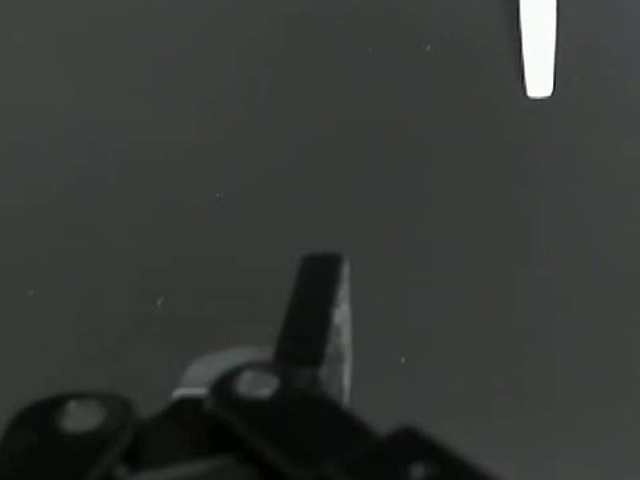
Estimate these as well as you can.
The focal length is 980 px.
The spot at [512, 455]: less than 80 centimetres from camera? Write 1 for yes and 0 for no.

1

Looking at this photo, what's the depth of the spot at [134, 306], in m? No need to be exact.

0.46 metres.

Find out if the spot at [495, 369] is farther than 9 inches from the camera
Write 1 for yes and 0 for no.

1

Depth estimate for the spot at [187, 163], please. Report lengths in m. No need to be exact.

0.42 metres.

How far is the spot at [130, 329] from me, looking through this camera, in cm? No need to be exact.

47 centimetres.

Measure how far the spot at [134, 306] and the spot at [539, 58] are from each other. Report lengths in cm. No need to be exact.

21 centimetres.

